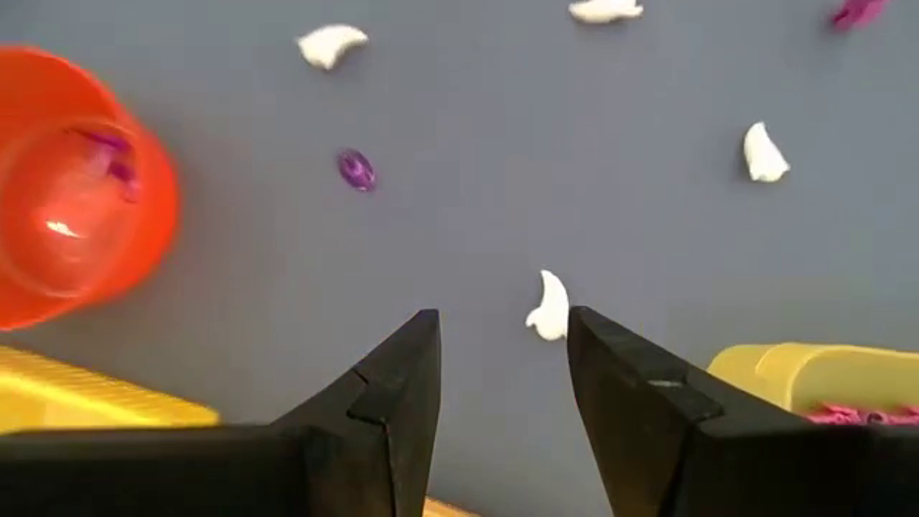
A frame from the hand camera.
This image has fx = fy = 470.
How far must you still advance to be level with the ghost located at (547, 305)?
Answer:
I'd say 4.0 inches.
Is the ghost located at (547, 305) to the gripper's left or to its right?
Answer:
right
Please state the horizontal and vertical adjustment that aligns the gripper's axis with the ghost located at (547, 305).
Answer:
It's 1.2 inches right and 1.7 inches down in the gripper's frame.
